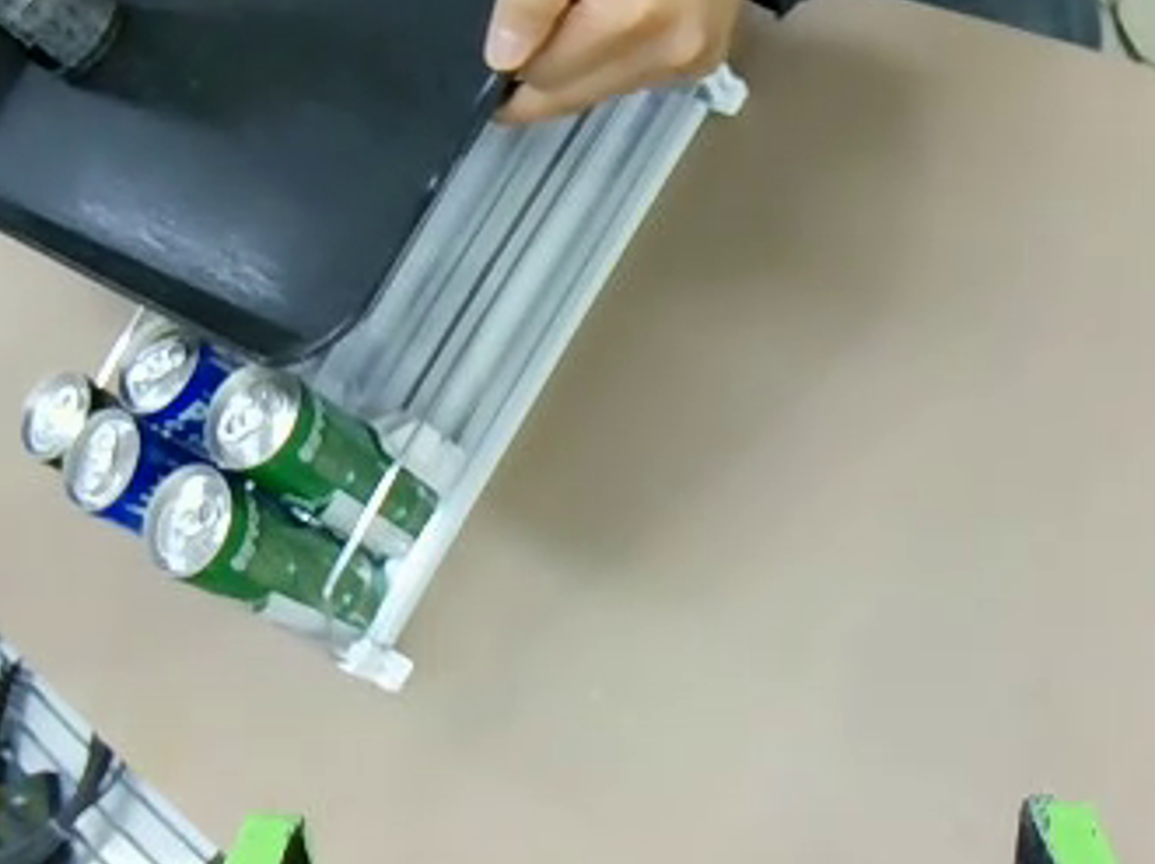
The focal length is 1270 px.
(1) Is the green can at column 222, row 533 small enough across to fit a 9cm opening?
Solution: Yes
